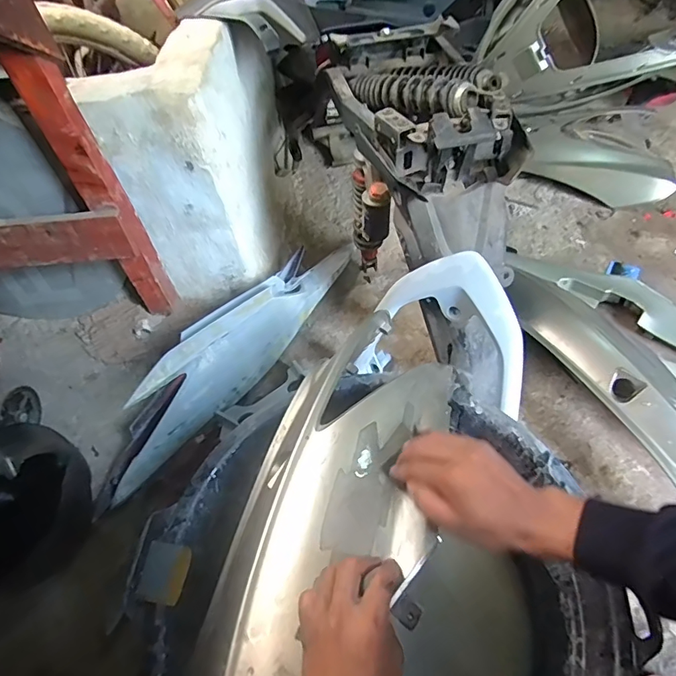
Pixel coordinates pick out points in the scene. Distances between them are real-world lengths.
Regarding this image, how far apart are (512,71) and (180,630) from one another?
4.699ft

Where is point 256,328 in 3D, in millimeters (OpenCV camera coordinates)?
(-150, -18, 861)

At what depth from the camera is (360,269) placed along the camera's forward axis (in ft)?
3.509

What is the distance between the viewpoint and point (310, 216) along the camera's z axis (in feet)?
3.947

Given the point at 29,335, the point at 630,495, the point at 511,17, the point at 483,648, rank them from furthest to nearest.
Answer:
the point at 511,17, the point at 29,335, the point at 630,495, the point at 483,648

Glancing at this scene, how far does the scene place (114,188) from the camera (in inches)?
30.29

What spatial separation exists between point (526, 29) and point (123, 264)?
3.701 feet

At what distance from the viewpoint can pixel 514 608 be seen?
53.9cm

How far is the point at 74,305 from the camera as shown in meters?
1.007

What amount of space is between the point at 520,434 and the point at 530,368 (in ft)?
1.224

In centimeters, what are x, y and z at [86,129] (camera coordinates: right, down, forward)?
(-37.8, -31.4, 70.2)

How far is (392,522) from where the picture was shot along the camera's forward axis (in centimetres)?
43.1

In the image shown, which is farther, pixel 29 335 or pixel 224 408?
pixel 29 335

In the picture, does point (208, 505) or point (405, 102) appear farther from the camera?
point (405, 102)

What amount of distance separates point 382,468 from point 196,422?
1.504 ft

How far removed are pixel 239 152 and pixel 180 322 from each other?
37.1 cm

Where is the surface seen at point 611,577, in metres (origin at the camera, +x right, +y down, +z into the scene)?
(0.209, 0.183, 0.355)

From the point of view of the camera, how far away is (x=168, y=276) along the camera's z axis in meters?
0.971

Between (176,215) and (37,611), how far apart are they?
0.671 metres

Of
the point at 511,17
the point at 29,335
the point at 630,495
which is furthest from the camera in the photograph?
the point at 511,17

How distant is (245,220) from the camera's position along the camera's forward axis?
945 millimetres

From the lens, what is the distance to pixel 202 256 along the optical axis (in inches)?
37.15

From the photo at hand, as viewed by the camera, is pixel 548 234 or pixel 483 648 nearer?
pixel 483 648
